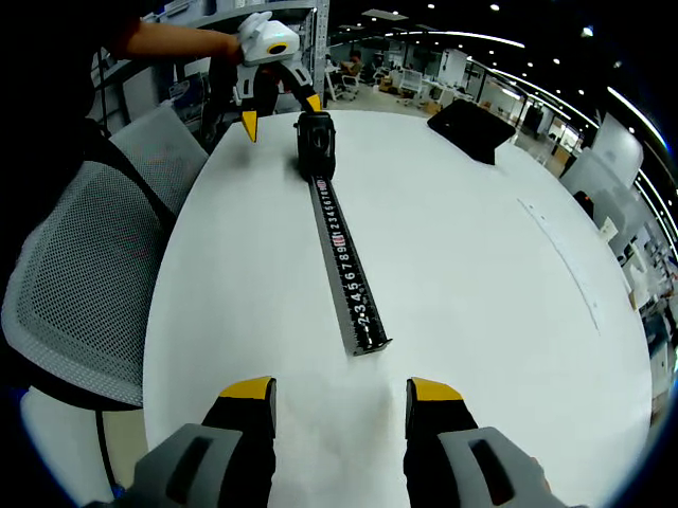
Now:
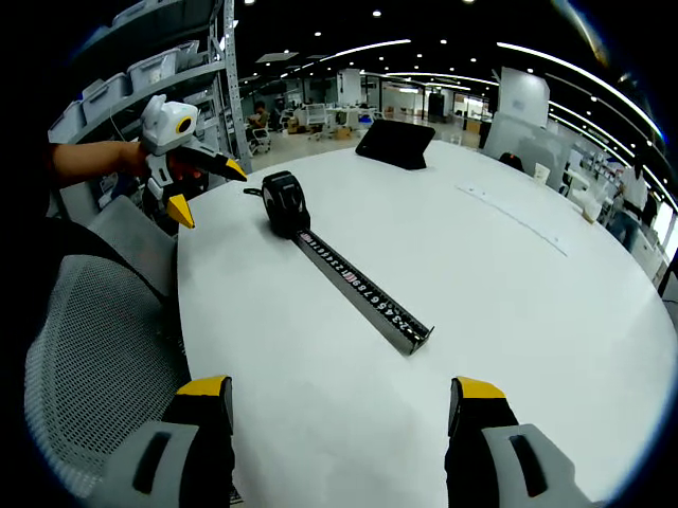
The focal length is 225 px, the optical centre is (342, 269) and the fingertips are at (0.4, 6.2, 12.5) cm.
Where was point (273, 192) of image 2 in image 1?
[304, 128]
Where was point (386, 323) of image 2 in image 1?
[345, 308]
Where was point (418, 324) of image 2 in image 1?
[380, 326]
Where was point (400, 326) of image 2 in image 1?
[359, 319]
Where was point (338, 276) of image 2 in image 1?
[327, 235]
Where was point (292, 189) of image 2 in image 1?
[322, 132]
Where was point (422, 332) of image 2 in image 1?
[378, 338]
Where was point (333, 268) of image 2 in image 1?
[327, 224]
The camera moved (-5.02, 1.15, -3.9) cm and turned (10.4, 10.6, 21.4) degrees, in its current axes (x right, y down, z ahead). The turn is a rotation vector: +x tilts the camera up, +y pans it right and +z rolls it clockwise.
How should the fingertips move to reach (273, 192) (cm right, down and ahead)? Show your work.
In image 1: (304, 128)
Lens distortion: too large to triangulate
Estimated depth ≈ 28.6 cm
Right of the camera ≈ -9.4 cm
Down from the camera ≈ -10.6 cm
From the fingertips = (right, down, depth) - fingertips = (-9.4, -10.6, 28.6) - (0.4, 6.2, 12.5) = (-9.8, -16.8, 16.1) cm
Between the fingers? no
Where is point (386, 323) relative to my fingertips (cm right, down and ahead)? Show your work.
In image 1: (345, 308)
Lens distortion: small
Without the rotation = (345, 308) rotated by (-10.4, -10.6, -21.4) degrees = (326, 355)
Parallax in x = 326 - 386 = -60 px
Pixels from centre = 326 - 342 = -16 px
Depth = (focal length × move right - pixels from centre × move ahead) / parallax = (225 × (-5.02) - (-16) × (-3.9)) / (-60) = (-1129.5 - 62.4) / (-60) = -1191.9 / (-60) = 19.9 cm
Right of the camera ≈ 4.0 cm
Down from the camera ≈ 4.9 cm
From the fingertips = (right, down, depth) - fingertips = (4.0, 4.9, 19.9) - (0.4, 6.2, 12.5) = (3.6, -1.3, 7.4) cm
Between the fingers? no
